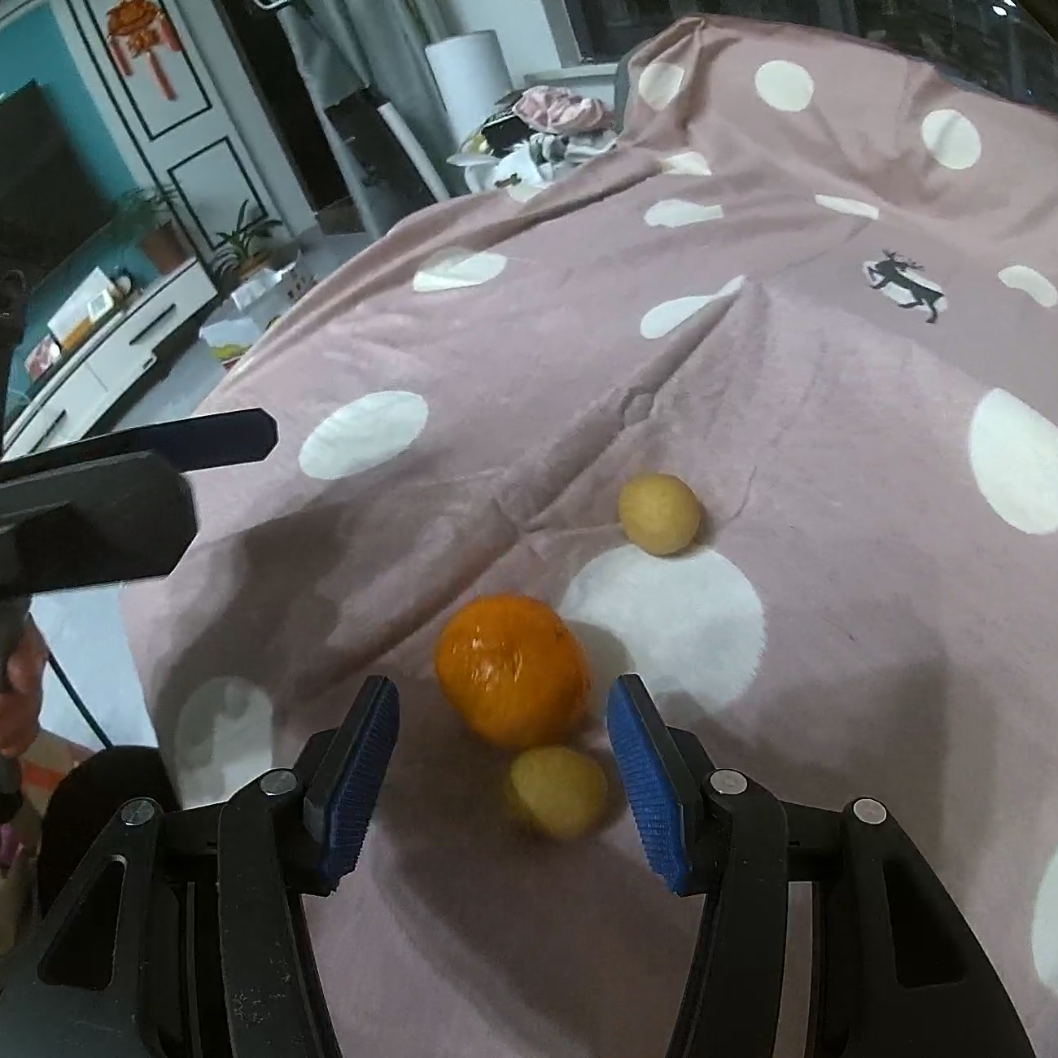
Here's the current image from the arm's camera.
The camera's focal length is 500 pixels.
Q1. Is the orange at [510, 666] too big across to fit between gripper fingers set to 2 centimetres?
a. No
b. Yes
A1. b

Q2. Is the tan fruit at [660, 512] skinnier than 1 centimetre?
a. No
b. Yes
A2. a

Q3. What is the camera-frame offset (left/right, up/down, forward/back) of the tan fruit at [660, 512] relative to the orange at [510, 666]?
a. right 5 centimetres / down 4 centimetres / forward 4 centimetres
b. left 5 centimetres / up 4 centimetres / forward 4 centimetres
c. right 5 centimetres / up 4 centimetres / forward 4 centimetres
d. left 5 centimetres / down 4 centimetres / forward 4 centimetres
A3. c

